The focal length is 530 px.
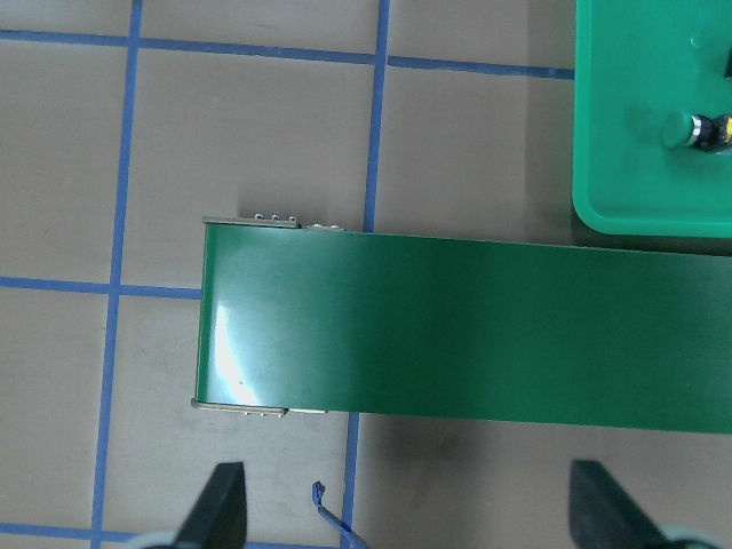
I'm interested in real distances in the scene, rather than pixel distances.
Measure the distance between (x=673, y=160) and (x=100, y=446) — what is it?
619 mm

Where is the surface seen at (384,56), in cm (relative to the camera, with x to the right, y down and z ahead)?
(1.3, -21.1, 51.3)

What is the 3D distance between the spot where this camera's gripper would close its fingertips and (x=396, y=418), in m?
0.36

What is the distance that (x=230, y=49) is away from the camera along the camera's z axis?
51.2 centimetres

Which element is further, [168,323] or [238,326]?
[168,323]

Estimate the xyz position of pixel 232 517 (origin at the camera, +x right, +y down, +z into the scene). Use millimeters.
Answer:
(-34, 60, 131)

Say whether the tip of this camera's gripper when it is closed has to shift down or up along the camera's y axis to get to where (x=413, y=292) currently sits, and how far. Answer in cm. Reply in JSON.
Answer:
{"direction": "up", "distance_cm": 4.3}

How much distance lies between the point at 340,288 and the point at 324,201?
0.11 meters

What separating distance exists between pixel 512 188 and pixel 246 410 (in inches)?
12.56

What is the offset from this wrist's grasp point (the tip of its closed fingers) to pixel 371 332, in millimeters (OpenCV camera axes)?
(-12, -10, 278)

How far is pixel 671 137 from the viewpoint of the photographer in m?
0.49

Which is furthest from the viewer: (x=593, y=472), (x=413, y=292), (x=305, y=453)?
(x=305, y=453)

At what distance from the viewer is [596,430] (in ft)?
1.67

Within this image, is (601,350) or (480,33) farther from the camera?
(480,33)

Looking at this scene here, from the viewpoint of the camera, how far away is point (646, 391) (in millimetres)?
440

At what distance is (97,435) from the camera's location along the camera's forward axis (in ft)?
1.67

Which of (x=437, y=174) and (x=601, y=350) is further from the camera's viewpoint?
(x=437, y=174)

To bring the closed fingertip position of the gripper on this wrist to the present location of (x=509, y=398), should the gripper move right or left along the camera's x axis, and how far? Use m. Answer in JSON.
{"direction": "right", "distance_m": 0.103}

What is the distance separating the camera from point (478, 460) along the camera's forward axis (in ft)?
1.67

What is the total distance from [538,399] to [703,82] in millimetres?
352

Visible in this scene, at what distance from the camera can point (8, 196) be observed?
1.670 feet

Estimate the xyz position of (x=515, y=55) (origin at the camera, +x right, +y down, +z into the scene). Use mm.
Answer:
(140, -212, 513)

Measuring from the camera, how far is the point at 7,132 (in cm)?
51.0

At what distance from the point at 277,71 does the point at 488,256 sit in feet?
0.89

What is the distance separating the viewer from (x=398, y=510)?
1.670 feet

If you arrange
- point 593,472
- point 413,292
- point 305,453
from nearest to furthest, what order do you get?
point 593,472 < point 413,292 < point 305,453

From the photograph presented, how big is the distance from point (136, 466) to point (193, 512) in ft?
1.48
